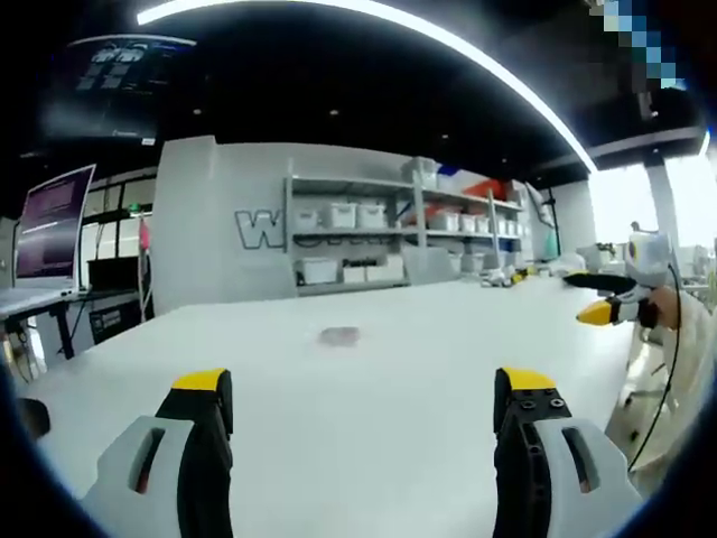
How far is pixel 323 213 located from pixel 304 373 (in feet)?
7.658

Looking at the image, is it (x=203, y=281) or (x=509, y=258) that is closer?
(x=203, y=281)

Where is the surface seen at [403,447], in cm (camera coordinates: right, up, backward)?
(3.3, -14.5, -15.1)

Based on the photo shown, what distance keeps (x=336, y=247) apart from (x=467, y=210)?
235.7cm

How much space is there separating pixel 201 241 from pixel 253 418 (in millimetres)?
2714

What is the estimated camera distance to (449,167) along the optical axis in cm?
384.0

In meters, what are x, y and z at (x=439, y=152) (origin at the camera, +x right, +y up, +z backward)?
(1.242, 1.884, -3.412)

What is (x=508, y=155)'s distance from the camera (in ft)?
10.816

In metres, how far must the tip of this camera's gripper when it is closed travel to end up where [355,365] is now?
0.229

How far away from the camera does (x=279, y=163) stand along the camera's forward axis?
8.778 feet

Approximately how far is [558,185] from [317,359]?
6.203m

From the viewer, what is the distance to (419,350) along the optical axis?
0.376 metres

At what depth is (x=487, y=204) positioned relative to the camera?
3376 millimetres

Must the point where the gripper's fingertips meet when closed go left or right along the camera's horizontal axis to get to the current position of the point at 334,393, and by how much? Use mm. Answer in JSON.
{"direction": "left", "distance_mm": 31}

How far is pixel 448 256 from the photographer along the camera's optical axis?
1.733 meters

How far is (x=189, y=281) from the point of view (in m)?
2.146

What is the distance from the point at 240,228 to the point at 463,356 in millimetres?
2748

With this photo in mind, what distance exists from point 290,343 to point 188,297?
2.464m

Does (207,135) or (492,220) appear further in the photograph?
(492,220)

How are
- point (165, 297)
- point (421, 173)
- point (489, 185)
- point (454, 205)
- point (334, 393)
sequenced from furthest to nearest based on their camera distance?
point (489, 185) → point (454, 205) → point (421, 173) → point (165, 297) → point (334, 393)

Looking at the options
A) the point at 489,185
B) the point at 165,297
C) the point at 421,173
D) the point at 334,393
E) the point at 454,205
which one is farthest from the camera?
the point at 489,185

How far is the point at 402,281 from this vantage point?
2.763 meters

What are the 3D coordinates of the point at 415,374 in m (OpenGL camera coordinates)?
(0.068, -0.139, -0.287)

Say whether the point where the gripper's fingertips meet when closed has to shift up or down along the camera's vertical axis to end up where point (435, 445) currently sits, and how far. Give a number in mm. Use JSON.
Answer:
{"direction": "down", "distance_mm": 92}

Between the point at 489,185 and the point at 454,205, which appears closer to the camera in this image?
the point at 454,205

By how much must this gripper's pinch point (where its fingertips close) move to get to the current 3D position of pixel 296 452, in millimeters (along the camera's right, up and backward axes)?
(-52, -99, -22)

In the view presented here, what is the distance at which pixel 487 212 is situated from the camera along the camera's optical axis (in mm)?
3717
